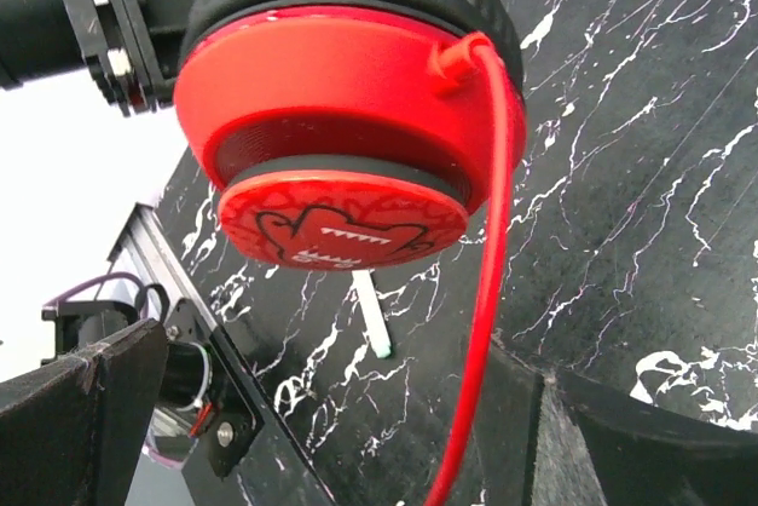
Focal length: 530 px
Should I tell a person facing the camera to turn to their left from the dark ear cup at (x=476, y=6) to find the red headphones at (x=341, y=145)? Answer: no
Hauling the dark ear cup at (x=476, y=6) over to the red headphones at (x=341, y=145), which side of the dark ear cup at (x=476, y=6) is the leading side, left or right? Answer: left
